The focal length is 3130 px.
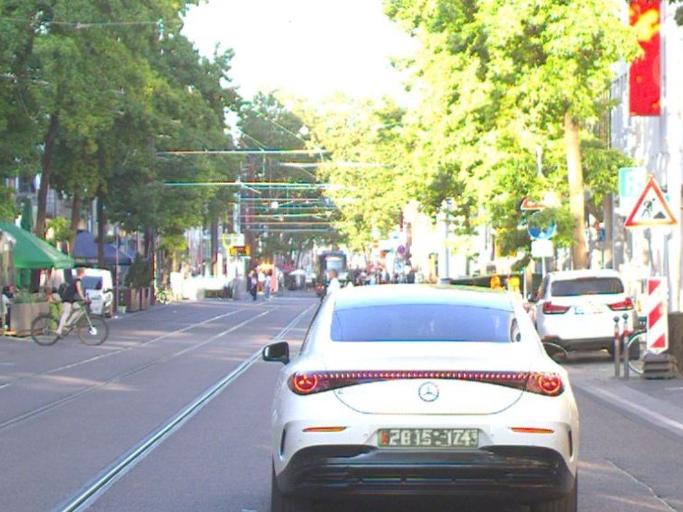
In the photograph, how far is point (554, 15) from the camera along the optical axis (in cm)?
6387

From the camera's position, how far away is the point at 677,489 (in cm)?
2227

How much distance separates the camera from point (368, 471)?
17.4 metres

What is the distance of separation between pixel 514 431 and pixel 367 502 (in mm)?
942

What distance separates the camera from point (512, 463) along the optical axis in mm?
17368

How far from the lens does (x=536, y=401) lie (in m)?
17.4

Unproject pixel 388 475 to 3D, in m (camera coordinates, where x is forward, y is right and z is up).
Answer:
(17.32, 0.26, -1.21)

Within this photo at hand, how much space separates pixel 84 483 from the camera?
2264 cm

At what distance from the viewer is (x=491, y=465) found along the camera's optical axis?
17.4 metres

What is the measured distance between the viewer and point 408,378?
57.4ft

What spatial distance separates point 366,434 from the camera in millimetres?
17490

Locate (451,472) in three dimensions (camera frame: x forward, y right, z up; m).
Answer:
(17.35, 0.61, -1.19)

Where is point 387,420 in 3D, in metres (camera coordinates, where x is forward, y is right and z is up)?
(17.40, 0.26, -0.91)
